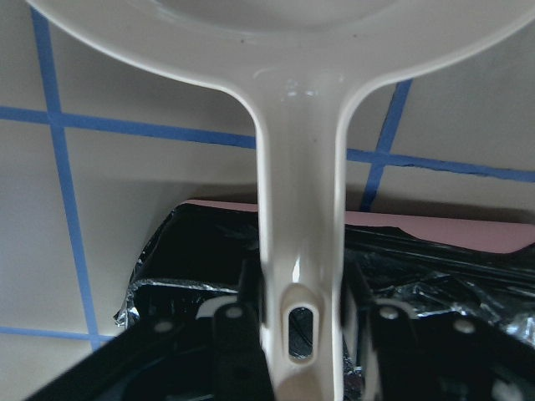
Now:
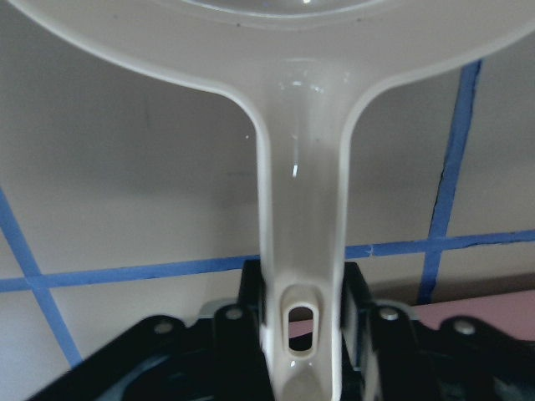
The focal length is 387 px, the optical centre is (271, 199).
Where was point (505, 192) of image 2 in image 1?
[441, 124]
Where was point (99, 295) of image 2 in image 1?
[105, 142]
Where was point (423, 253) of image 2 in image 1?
[369, 164]
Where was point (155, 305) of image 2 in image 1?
[147, 162]
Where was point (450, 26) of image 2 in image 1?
out of view
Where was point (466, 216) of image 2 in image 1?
[407, 138]
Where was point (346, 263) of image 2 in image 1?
on the gripper
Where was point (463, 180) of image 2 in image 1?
[410, 105]
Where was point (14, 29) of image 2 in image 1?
out of view
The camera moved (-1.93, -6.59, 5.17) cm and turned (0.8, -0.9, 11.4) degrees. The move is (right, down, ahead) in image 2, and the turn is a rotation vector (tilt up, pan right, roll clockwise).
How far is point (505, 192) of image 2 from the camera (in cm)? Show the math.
In image 1: (441, 124)
Lens distortion: small
Without the rotation = (441, 124) rotated by (-0.8, 0.9, -11.4) degrees = (430, 96)
Parallax in y = 96 - 192 = -96 px
Pixels from centre = 96 - 199 = -103 px
Depth = (focal length * move down - pixels from centre * move ahead) / parallax = (387 * (-6.59) - (-103) * 5.17) / (-96) = (-2550.33 - (-532.51)) / (-96) = -2017.82 / (-96) = 21.0 cm
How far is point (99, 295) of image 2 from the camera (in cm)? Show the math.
In image 1: (105, 142)
Lens distortion: small
Without the rotation = (105, 142) rotated by (-0.8, 0.9, -11.4) degrees = (105, 181)
Parallax in y = 181 - 295 = -114 px
Pixels from centre = 181 - 199 = -18 px
Depth = (focal length * move down - pixels from centre * move ahead) / parallax = (387 * (-6.59) - (-18) * 5.17) / (-114) = (-2550.33 - (-93.06)) / (-114) = -2457.27 / (-114) = 21.6 cm
